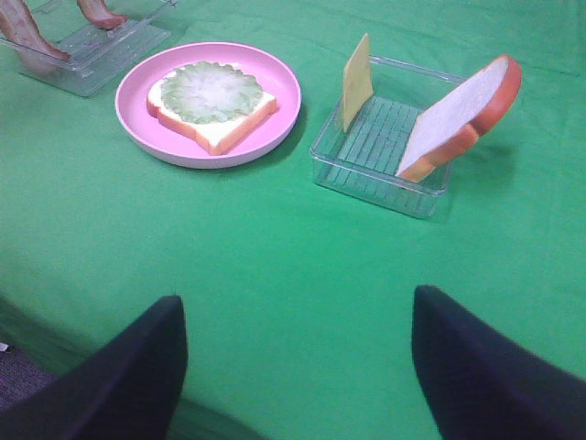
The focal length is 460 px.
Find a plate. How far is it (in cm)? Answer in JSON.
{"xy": [161, 142], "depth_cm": 49.6}
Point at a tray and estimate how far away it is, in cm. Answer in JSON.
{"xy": [385, 115], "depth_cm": 55.3}
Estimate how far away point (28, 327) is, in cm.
40.3
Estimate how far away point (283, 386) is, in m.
0.344
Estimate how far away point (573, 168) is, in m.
0.513
